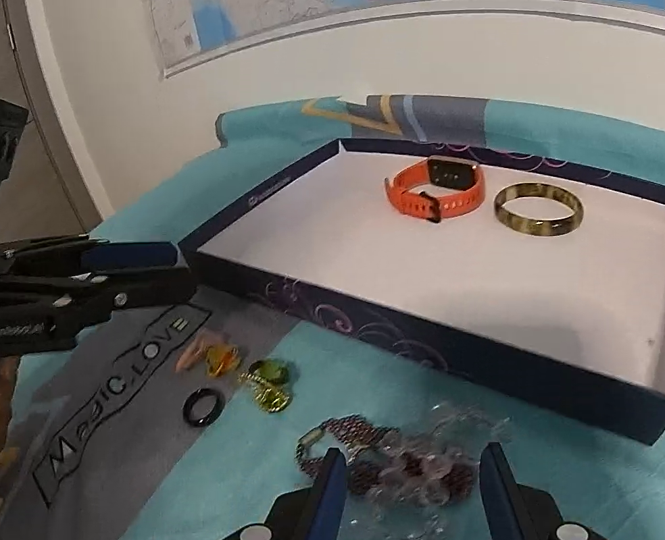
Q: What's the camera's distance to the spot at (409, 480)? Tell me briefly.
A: Along the camera's viewing axis, the spot at (409, 480) is 12.7 centimetres out.
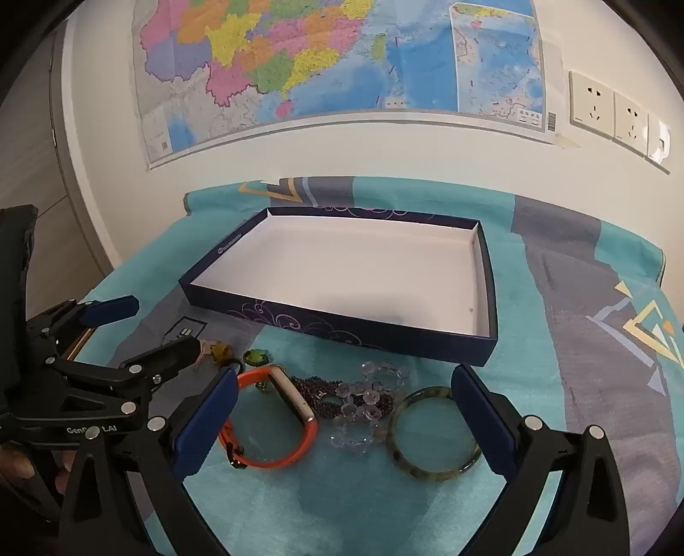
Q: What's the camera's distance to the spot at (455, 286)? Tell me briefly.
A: Along the camera's viewing axis, the spot at (455, 286) is 23.8 centimetres out.
